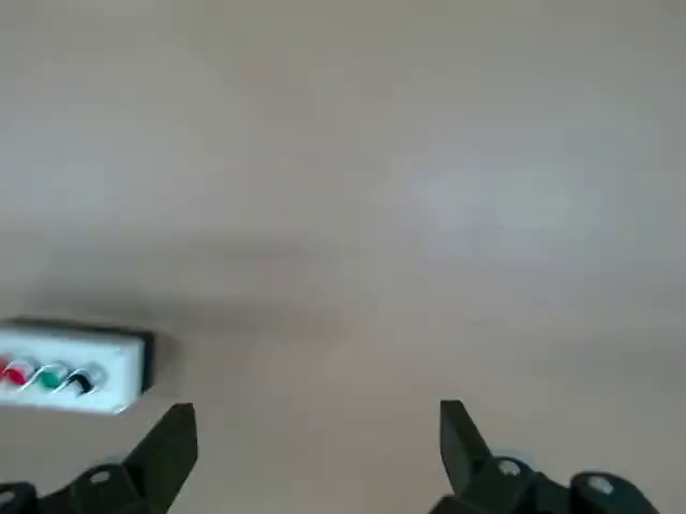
The spot at [369, 180] is at a depth of 472 mm.
The z-distance from the camera to the spot at [1, 246] is 480 mm.
In camera coordinates, the spot at [651, 70] has a depth of 459 mm.
From where the picture was taken, the spot at [83, 398] is about 423 mm away.
Measured from the camera, the spot at [669, 251] is 476 mm away.
The spot at [152, 369] sits 492 mm from the camera.
